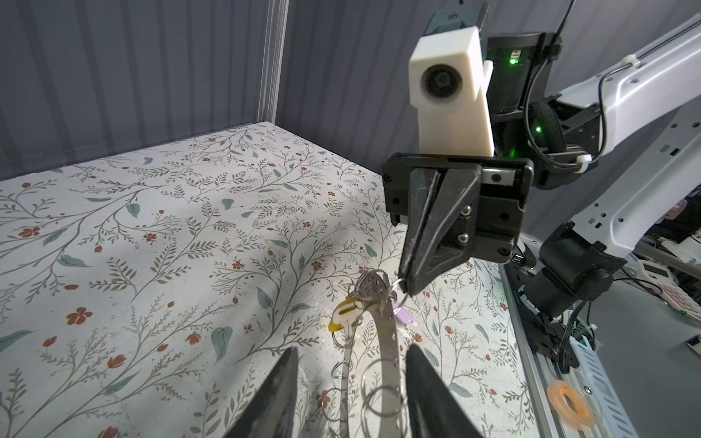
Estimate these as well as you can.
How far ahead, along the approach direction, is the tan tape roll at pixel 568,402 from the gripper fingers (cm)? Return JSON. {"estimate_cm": 11.5}
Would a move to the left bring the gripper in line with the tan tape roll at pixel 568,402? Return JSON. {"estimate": false}
